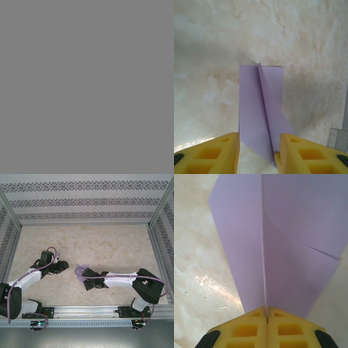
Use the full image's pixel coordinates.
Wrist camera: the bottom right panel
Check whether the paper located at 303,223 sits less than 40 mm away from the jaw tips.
No.
